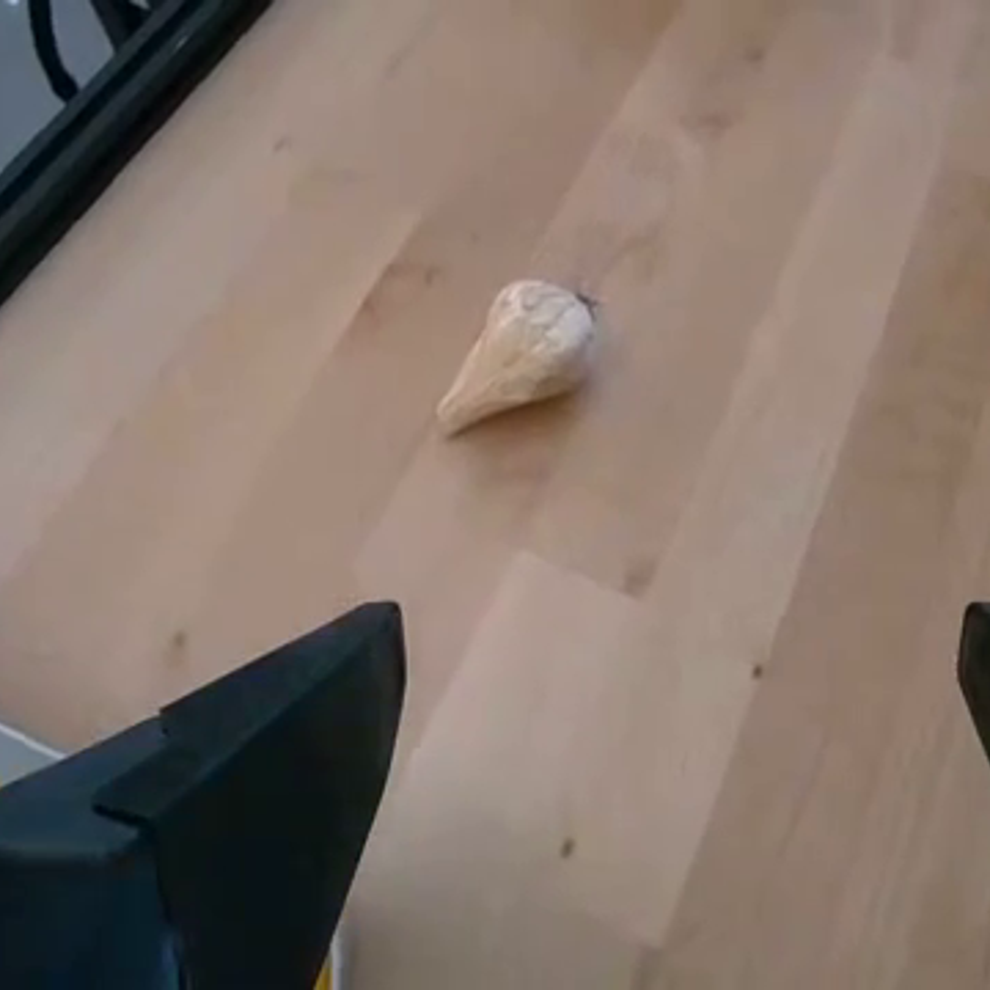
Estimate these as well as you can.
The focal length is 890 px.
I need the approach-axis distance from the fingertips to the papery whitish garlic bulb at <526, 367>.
20.7 cm
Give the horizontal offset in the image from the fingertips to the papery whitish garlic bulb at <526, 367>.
left: 3.7 cm
